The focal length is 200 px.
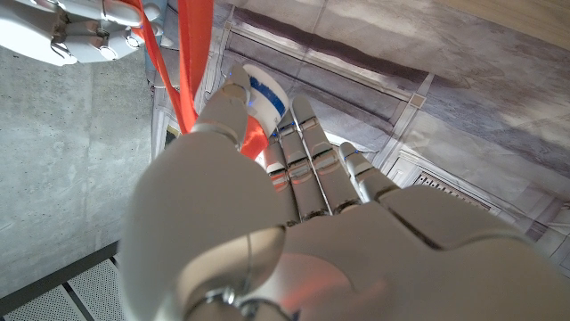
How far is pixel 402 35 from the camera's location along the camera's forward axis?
462mm

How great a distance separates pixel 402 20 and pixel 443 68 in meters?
0.140

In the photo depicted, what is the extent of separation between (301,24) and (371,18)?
18.3 centimetres

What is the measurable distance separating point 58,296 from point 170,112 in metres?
0.969

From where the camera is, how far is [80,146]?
81.7 centimetres

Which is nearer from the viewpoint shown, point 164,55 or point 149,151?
point 164,55

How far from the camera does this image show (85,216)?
3.211 ft

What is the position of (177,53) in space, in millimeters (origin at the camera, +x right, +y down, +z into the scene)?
(-415, -414, 798)

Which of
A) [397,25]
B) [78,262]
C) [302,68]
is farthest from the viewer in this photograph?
[78,262]

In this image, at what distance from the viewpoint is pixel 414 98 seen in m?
0.453

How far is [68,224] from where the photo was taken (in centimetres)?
92.8

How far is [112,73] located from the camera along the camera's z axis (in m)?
0.783

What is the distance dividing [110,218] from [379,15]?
147.5 centimetres

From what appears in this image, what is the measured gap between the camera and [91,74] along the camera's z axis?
2.398ft

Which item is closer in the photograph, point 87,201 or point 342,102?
point 342,102

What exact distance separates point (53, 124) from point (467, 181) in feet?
4.150

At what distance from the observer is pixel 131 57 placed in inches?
31.83

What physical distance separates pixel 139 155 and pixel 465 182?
1.329 meters

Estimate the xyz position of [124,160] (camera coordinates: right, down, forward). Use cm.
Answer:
(-79.7, -2.3, 101.0)

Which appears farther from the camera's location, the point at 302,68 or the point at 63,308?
the point at 63,308

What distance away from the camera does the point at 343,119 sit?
51.8cm

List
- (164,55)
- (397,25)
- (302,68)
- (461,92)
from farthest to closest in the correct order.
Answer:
(164,55)
(302,68)
(397,25)
(461,92)

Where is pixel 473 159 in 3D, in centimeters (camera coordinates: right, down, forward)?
(41.3, -1.3, 42.5)
